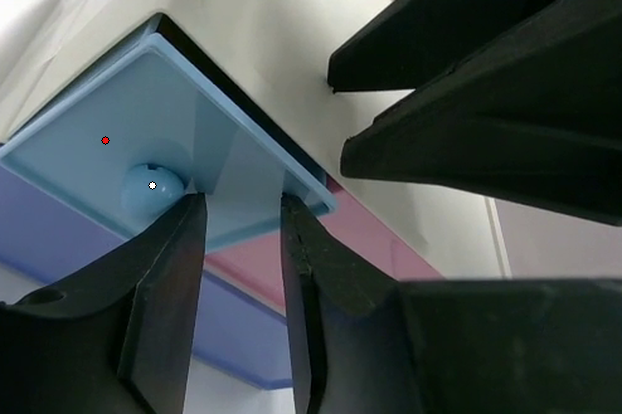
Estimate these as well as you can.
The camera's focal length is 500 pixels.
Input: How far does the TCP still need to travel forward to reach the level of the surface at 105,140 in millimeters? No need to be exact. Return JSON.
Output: {"answer_mm": 5}
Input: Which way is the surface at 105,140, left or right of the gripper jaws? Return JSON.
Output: {"answer": "left"}
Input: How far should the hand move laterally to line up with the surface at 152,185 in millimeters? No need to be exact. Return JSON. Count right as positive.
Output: {"right_mm": -23}
